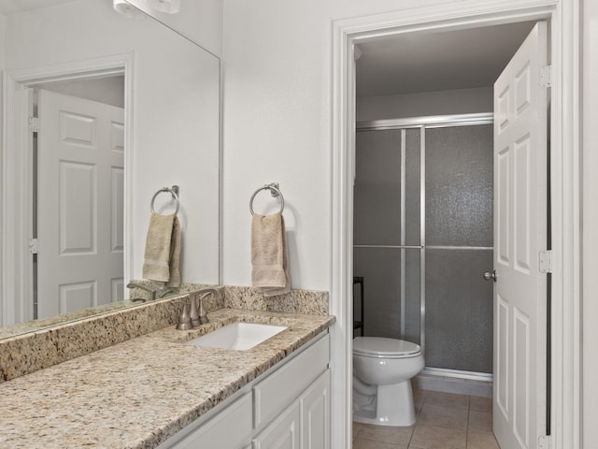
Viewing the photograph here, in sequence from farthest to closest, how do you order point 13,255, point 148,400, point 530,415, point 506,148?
point 506,148, point 530,415, point 13,255, point 148,400

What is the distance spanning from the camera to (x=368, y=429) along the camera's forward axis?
108 inches

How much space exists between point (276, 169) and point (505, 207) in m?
1.22

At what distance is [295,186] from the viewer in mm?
2023

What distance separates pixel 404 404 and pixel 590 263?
1.61 metres

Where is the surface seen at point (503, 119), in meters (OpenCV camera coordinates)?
(1.08, -0.55, 2.43)

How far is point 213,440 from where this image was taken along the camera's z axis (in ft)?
3.57

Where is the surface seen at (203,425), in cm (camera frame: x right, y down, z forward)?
(-22, 46, 106)

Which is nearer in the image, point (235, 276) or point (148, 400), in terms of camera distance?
point (148, 400)

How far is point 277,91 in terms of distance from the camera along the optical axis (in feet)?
6.72

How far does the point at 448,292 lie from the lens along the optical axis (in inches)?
136

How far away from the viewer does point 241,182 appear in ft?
6.95

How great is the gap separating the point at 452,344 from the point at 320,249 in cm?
196

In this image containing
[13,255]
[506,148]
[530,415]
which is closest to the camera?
[13,255]

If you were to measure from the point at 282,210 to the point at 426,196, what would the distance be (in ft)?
5.98

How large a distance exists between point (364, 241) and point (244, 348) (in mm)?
1967

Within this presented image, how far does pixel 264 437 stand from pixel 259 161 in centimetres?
117

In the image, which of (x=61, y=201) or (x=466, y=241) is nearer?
(x=61, y=201)

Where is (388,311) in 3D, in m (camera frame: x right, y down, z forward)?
(0.70, 0.68, 3.60)

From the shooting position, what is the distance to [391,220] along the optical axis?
3590mm

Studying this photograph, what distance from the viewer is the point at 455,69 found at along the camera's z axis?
11.5ft

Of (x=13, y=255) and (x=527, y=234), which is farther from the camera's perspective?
(x=527, y=234)

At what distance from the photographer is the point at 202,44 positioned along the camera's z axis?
2014 millimetres
